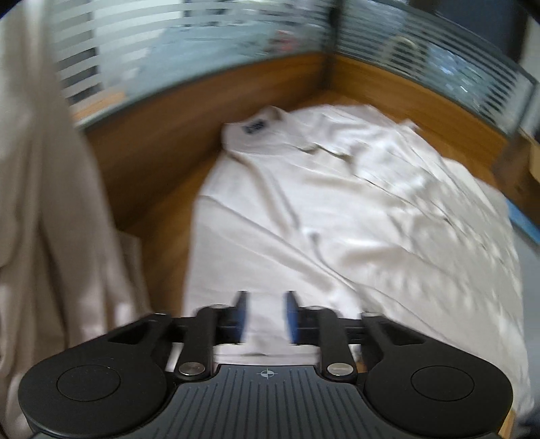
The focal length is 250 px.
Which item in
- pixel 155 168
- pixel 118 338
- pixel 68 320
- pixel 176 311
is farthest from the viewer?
pixel 155 168

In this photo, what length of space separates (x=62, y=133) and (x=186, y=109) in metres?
0.203

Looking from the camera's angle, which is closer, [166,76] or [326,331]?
[326,331]

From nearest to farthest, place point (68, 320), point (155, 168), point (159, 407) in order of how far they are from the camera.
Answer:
point (159, 407) → point (68, 320) → point (155, 168)

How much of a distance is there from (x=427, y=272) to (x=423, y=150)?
35.7 centimetres

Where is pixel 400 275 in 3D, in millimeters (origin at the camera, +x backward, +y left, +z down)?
(-273, -158, 54)

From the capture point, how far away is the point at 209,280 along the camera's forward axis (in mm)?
249

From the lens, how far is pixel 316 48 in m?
0.529

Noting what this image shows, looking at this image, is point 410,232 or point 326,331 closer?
point 326,331

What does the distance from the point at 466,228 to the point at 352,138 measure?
0.950 feet

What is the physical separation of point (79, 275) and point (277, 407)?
182mm

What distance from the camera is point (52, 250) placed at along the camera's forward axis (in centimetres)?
13.9

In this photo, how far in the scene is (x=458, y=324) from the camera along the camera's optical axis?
0.766 ft

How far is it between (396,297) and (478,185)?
435 millimetres

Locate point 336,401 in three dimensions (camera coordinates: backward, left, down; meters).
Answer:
(-0.048, -0.016, 0.040)

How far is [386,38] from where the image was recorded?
0.483m

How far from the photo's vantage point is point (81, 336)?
147 mm

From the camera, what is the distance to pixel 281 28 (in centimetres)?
38.4

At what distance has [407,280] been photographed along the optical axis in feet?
0.888

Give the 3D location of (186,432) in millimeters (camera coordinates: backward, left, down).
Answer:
(-38, 17, 42)

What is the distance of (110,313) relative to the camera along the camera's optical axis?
0.162 meters

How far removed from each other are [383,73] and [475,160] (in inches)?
14.79

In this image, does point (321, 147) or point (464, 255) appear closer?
point (464, 255)
